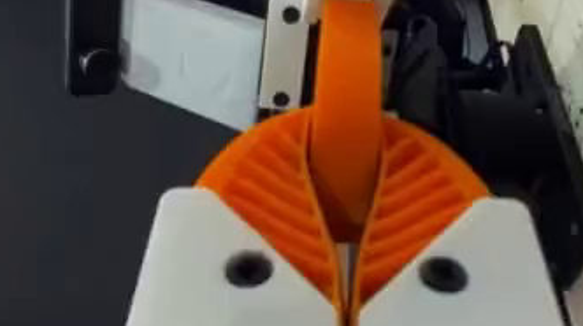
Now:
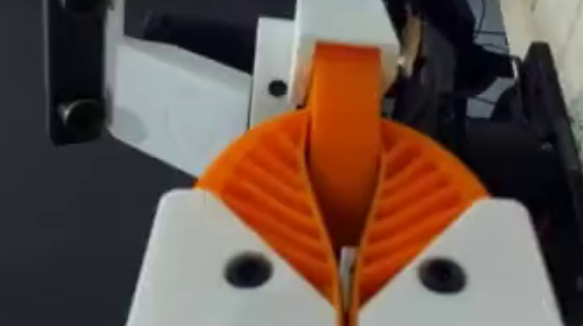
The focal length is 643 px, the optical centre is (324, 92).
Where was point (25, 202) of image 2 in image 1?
[7, 242]
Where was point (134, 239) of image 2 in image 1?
[118, 279]
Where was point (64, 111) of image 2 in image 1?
[82, 60]
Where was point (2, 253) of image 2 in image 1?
out of view
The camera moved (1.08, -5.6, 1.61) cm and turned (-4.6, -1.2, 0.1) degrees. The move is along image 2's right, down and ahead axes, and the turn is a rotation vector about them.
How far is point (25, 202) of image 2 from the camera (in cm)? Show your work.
Same point in image 1: (7, 242)
Lens distortion: small
Corrected for the turn = (7, 242) rotated by (4.6, 1.2, -0.1) degrees = (28, 188)
Shift in y = 188 - 202 = -14 px
Pixels from centre = 188 - 92 = 96 px
Depth = (focal length * move down - pixels from centre * move ahead) / shift = (643 * (-5.6) - 96 * 1.61) / (-14) = (-3600.8 - 154.56) / (-14) = -3755.36 / (-14) = 268.2 cm
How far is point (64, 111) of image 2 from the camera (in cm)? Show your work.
Same point in image 1: (82, 60)
Lens distortion: small
Corrected for the turn = (82, 60) rotated by (4.6, 1.2, -0.1) degrees = (95, 9)
Shift in y = 9 - 111 = -102 px
Pixels from centre = 9 - 92 = -83 px
Depth = (focal length * move down - pixels from centre * move ahead) / shift = (643 * (-5.6) - (-83) * 1.61) / (-102) = (-3600.8 - (-133.63)) / (-102) = -3467.17 / (-102) = 34.0 cm
